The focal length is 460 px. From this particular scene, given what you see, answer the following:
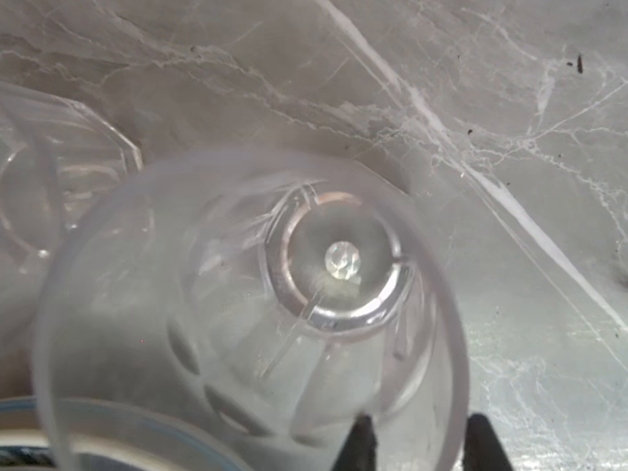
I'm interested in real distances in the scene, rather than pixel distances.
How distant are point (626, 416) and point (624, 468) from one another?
0.02 meters

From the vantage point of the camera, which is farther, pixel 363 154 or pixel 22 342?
pixel 22 342

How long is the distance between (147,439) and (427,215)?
0.390 ft

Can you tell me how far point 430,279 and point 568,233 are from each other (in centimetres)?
5.7

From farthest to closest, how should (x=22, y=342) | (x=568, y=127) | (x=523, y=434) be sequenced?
(x=22, y=342)
(x=523, y=434)
(x=568, y=127)

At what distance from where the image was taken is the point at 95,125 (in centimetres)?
19.1

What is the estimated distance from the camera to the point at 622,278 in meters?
0.16

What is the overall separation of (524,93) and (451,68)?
30 millimetres

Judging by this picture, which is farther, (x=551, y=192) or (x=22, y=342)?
(x=22, y=342)

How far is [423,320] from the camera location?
0.581 feet

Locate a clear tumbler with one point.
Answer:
(223, 276)

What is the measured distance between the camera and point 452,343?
7.00 inches

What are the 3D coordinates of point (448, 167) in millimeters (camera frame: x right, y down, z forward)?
(52, -25, 167)

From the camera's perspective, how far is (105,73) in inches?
7.36

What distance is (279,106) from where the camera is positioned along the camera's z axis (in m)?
0.18

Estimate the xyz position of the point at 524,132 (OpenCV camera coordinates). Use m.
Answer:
(0.080, -0.037, 0.159)

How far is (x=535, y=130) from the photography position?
15.7cm

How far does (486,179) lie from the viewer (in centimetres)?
16.5
